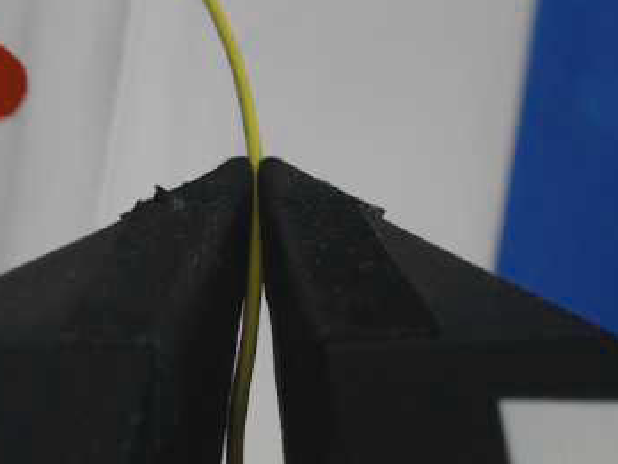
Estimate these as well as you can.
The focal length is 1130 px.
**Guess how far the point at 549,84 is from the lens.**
The point at 549,84 sits about 25.5 cm away.

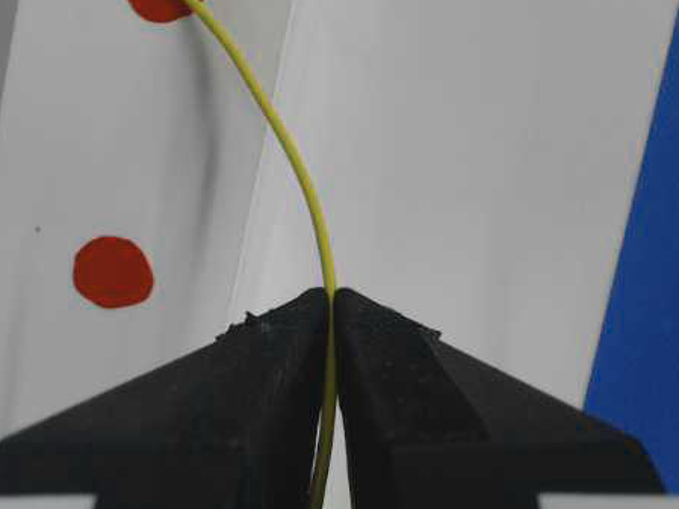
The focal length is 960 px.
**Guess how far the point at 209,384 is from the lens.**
The point at 209,384 sits about 9.7 cm away.

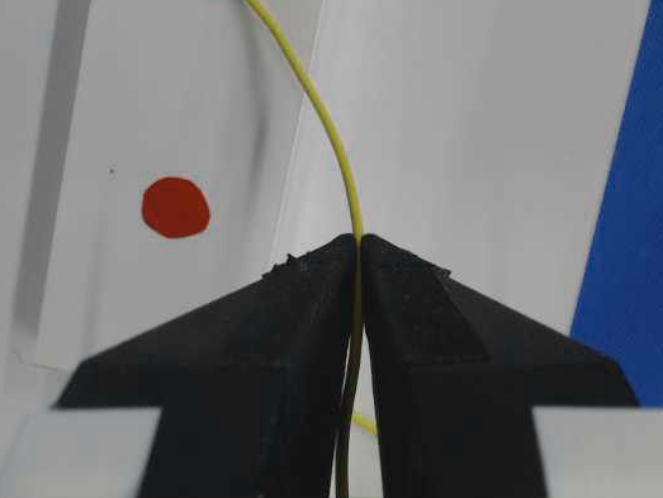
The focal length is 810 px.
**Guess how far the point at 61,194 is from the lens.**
The point at 61,194 sits about 19.9 cm away.

